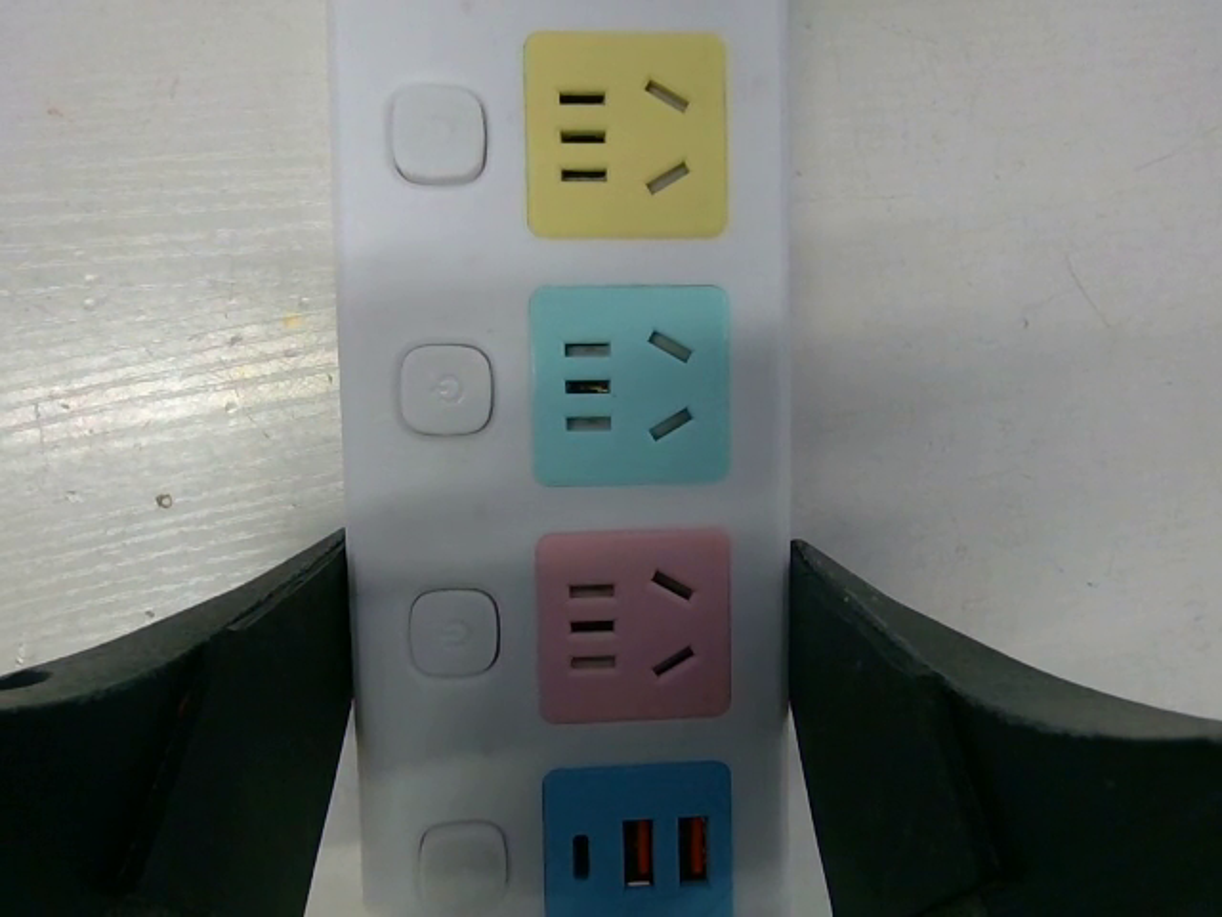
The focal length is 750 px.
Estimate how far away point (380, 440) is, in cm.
12.2
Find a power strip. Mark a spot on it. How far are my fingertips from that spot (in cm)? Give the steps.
Where the fingertips would meet: at (578, 552), depth ≈ 14.9 cm
Power strip: at (562, 218), depth ≈ 12.2 cm
Ahead = object depth - fingertip depth = 12.2 - 14.9 = -2.7 cm
Right of the fingertips ≈ -0.2 cm
Down from the fingertips ≈ -5.7 cm
Total distance = sqrt(ahead^2 + right^2 + down^2) = sqrt((-2.7)^2 + (-0.2)^2 + (-5.7)^2) = 6.3 cm
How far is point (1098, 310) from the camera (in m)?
0.18
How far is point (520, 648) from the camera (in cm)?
12.6
